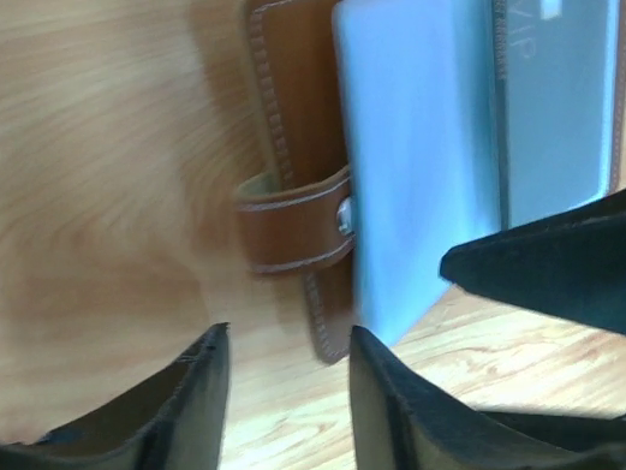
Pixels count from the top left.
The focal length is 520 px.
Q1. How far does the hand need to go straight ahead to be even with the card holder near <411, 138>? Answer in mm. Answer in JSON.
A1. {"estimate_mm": 37}

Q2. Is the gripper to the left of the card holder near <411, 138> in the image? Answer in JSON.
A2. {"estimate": true}

